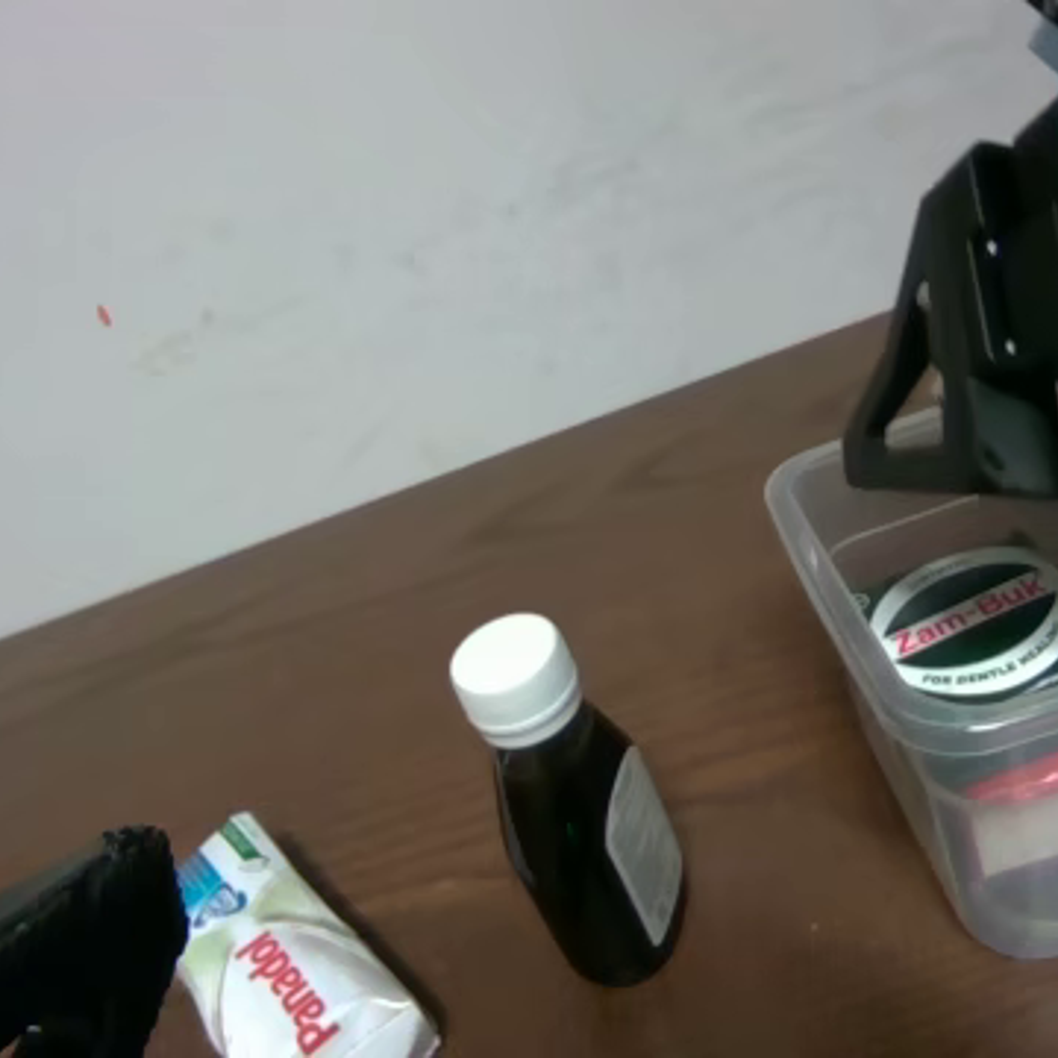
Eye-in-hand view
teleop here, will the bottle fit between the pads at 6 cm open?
yep
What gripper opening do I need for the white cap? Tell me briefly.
From the image, the width of the white cap is estimated at 2.9 cm.
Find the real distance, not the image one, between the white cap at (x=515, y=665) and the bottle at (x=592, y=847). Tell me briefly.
The distance of the white cap at (x=515, y=665) from the bottle at (x=592, y=847) is about 5.6 cm.
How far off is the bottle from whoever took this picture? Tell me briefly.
In camera coordinates, the bottle has a depth of 25.3 cm.
